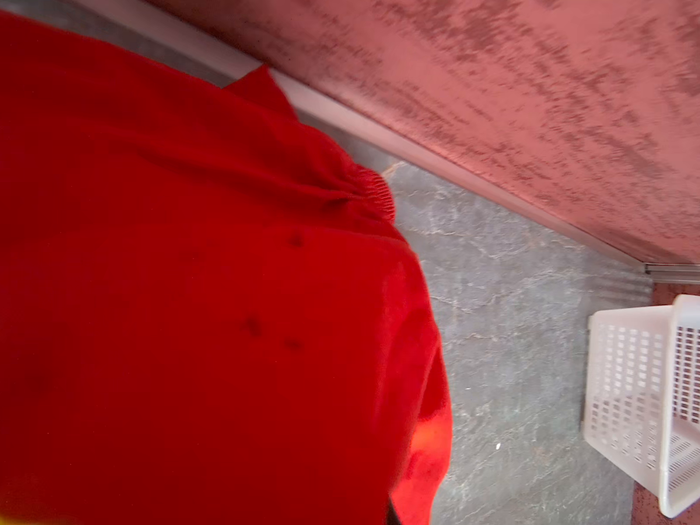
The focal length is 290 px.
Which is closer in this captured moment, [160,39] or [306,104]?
[160,39]

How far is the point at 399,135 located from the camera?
0.970 ft

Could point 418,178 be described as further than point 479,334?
No

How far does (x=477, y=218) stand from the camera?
0.35 m

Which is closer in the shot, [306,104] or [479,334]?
[306,104]

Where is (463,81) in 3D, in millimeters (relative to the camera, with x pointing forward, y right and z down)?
(223, 85, -127)

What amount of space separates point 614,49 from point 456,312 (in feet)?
0.78

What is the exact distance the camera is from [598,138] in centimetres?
25.7

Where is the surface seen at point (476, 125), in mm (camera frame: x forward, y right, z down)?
(275, 117, -119)

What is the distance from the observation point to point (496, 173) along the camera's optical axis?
36.1 cm

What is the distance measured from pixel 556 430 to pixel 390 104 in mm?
490

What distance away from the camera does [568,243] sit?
1.492ft

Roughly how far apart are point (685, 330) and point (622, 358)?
0.30m

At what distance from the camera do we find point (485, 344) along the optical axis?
365 mm

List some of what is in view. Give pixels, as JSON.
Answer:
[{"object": "red cloth", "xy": [154, 272]}]

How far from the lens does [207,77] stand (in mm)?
210

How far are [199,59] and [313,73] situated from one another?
0.09 meters

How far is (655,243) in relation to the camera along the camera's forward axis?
494 mm
